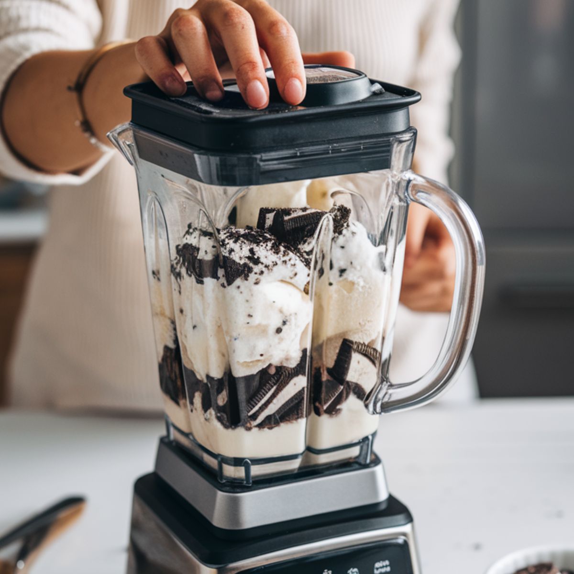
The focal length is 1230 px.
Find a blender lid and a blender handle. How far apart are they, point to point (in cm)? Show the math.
Blender lid: pixel (280, 119), depth ≈ 65.1 cm
Blender handle: pixel (461, 298), depth ≈ 72.0 cm
Gap across the image ≈ 14.2 cm
Depth gap = 72.0 - 65.1 = 6.9 cm
Distance = sqrt(gap across the image^2 + depth gap^2) = sqrt(14.2^2 + 6.9^2) = 15.8 cm
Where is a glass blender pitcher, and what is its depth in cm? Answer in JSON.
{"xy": [287, 269], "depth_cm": 69.1}
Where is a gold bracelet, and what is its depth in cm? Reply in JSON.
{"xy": [80, 88], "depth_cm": 88.5}
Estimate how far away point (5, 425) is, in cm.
109.4
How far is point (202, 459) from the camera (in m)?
0.770
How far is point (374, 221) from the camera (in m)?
0.716
